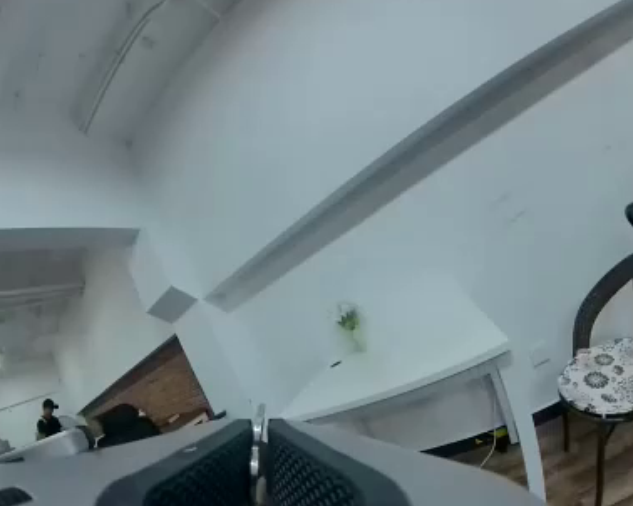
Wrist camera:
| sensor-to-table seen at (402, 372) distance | 0.8 meters |
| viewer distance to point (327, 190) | 1.2 meters |
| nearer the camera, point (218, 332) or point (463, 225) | point (463, 225) |
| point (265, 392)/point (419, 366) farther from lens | point (265, 392) |
